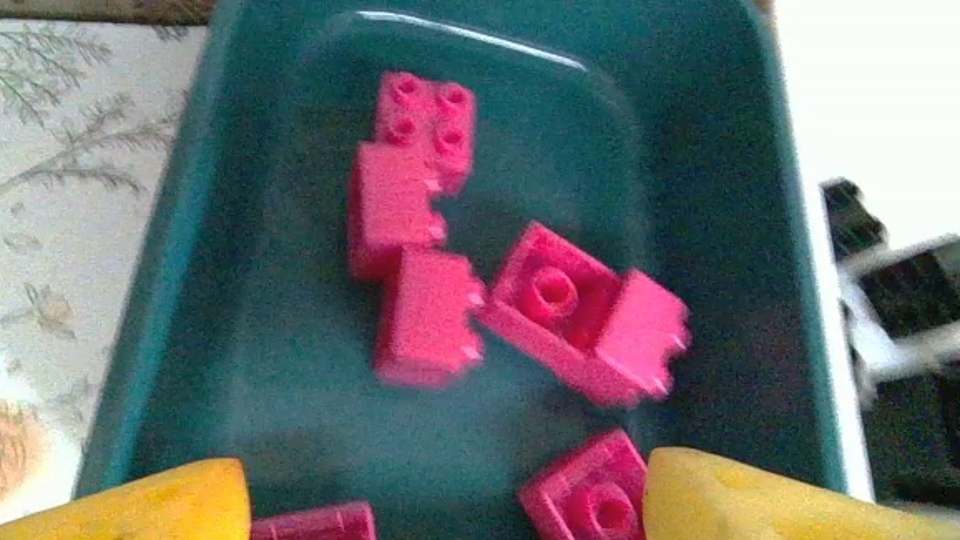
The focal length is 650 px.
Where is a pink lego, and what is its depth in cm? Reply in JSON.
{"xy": [582, 505], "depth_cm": 17.6}
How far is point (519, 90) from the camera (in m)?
0.25
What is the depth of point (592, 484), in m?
0.18
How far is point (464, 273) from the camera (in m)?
0.18
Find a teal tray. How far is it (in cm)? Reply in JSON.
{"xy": [615, 54], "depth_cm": 24.6}
